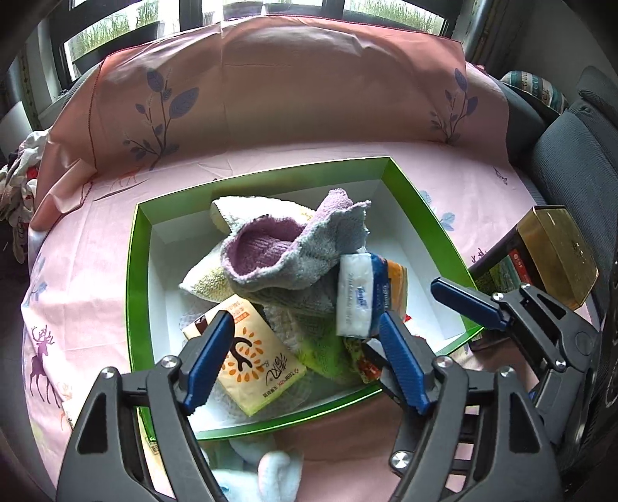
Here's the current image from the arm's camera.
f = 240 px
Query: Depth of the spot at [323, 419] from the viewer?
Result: 16.3 centimetres
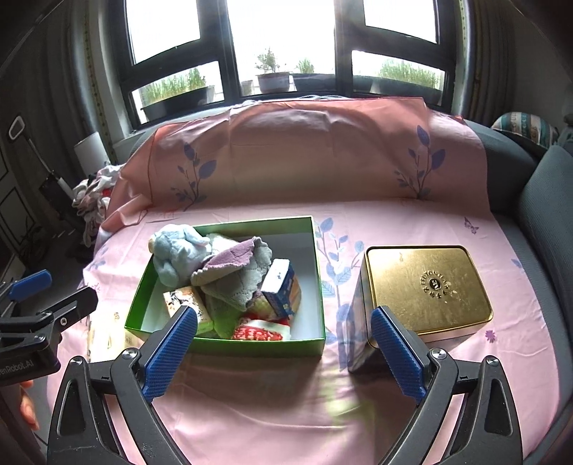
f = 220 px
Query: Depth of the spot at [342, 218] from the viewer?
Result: 44.2 centimetres
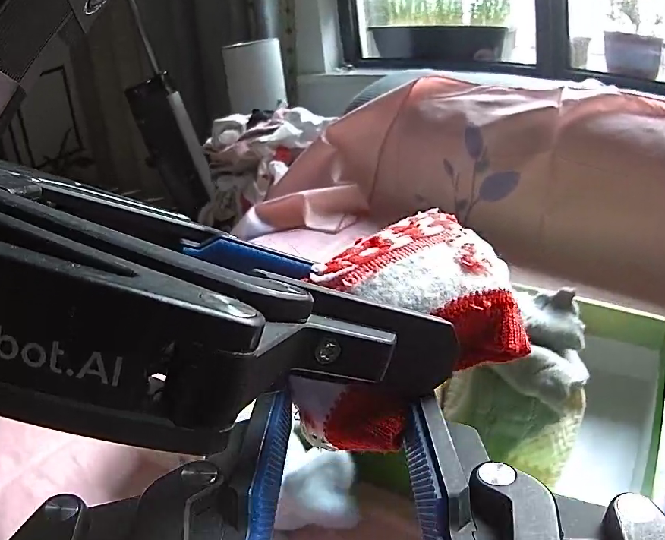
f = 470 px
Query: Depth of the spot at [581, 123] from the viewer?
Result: 52.1 centimetres
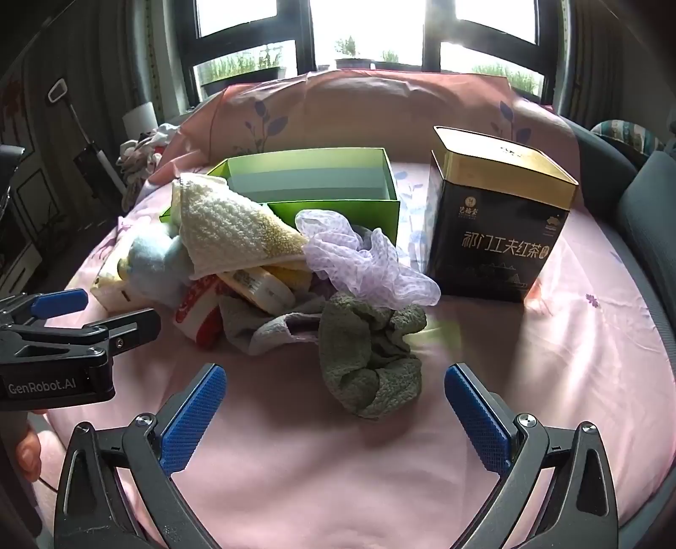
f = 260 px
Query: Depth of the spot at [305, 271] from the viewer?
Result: 21.5 centimetres
